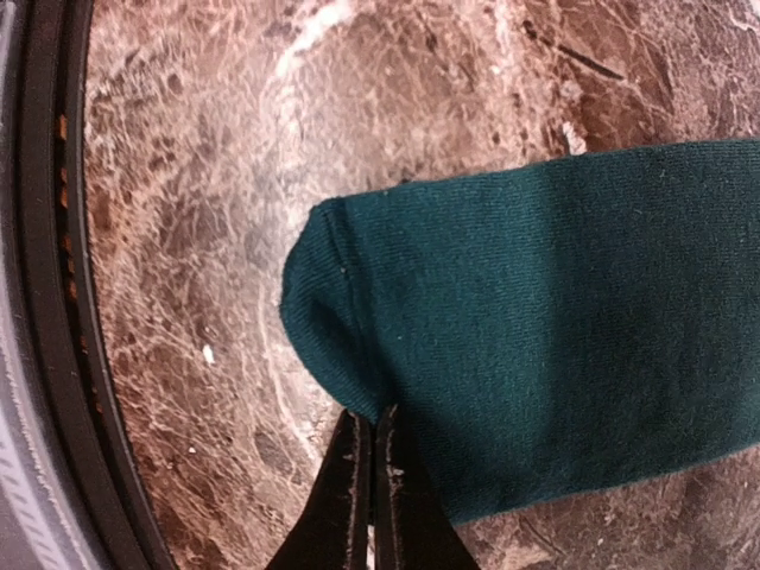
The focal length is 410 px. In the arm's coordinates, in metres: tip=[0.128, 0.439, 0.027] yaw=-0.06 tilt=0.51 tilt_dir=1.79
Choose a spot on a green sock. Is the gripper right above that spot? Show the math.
Green sock: at (555, 314)
Spot straight below the gripper: (383, 402)
Offset right in the picture: about 0.038 m
Offset up in the picture: about 0.023 m
Picture right, in the arm's axes = (cos(yaw), sin(yaw)) = (cos(-0.06), sin(-0.06)) = (0.998, -0.060)
Picture up, in the arm's axes = (-sin(yaw), cos(yaw)) = (0.060, 0.998)
Move = offset right * picture right + offset up * picture up = 0.038 * (0.998, -0.060) + 0.023 * (0.060, 0.998) = (0.039, 0.021) m
New position = tip + move = (0.128, 0.439) + (0.039, 0.021) = (0.167, 0.460) m
Length of the move = sqrt(0.039^2 + 0.021^2) = 0.044 m
Lined up (within 0.02 m)? 0.044 >= 0.02, so no
